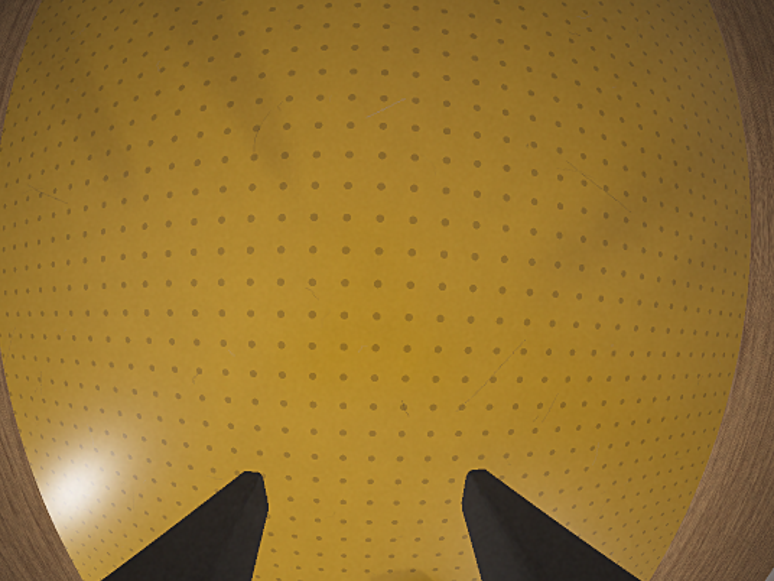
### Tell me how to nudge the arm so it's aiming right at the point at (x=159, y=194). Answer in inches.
3.8 in to the left / 4.3 in up

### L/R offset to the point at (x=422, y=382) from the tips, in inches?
1.1 in to the right

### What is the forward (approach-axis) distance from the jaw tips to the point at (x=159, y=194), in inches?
about 2.5 in

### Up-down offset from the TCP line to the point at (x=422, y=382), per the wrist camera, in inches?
0.7 in up

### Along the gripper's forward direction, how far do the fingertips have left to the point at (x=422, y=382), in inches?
about 2.3 in

